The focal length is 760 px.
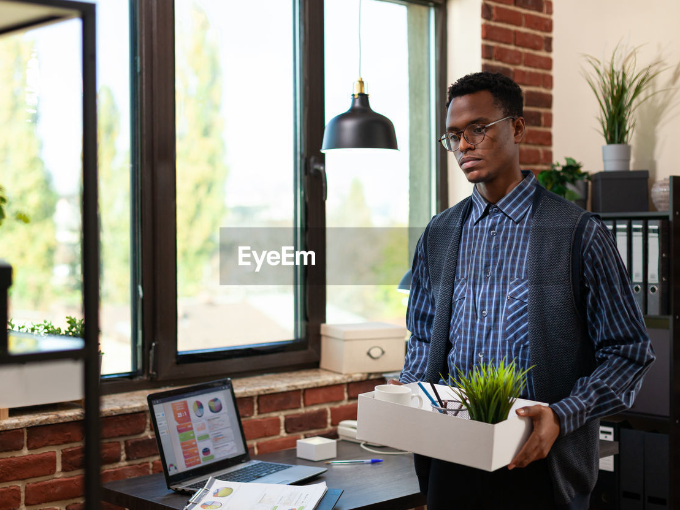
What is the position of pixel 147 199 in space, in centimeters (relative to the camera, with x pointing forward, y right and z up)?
(255, -65, 19)

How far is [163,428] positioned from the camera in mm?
2033

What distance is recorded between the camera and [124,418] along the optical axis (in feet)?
7.60

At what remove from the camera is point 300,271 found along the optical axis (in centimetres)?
296

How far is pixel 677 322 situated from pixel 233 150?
1.76 m

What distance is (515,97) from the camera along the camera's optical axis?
181 cm

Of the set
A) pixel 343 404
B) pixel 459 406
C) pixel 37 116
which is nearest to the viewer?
pixel 459 406

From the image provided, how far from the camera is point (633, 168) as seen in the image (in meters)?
3.27

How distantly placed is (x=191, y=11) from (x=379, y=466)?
5.43 ft

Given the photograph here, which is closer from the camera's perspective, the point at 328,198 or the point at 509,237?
the point at 509,237

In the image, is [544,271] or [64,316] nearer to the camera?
[544,271]

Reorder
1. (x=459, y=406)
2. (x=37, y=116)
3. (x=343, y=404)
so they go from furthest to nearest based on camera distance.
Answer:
(x=343, y=404), (x=37, y=116), (x=459, y=406)

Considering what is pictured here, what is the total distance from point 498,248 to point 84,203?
1.05 metres

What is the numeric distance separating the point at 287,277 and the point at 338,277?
0.23 meters

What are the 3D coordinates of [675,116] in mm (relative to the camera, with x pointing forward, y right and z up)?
(3101, 1366, 563)

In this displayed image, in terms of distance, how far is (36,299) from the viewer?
7.48 feet

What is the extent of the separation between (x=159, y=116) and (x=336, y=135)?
0.62m

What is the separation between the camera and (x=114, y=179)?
2.51 m

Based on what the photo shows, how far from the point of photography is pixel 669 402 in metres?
2.82

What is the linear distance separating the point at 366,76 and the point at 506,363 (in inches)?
69.6

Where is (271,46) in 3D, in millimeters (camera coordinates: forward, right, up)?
(2852, -255, 783)

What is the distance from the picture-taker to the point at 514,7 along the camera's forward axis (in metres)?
3.30
